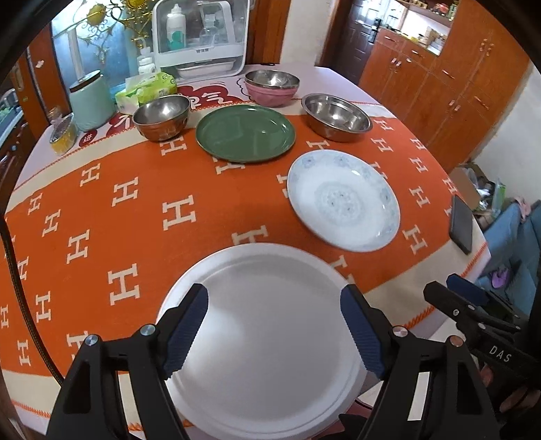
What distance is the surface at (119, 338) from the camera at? 17.4 centimeters
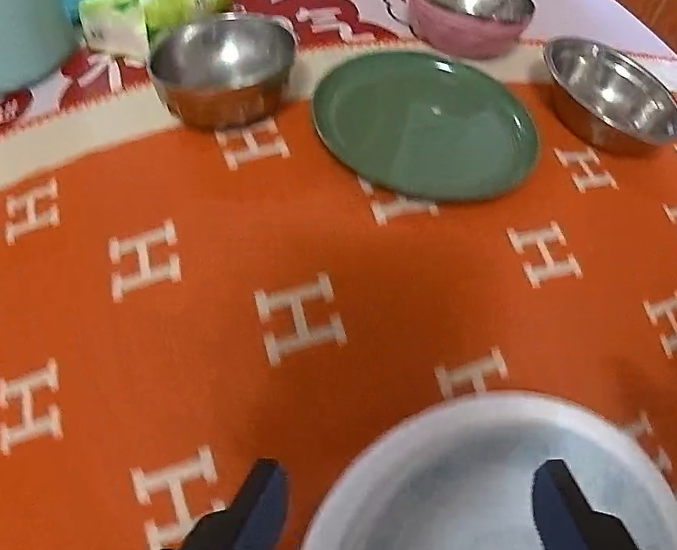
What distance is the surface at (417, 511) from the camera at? 21.2 centimeters
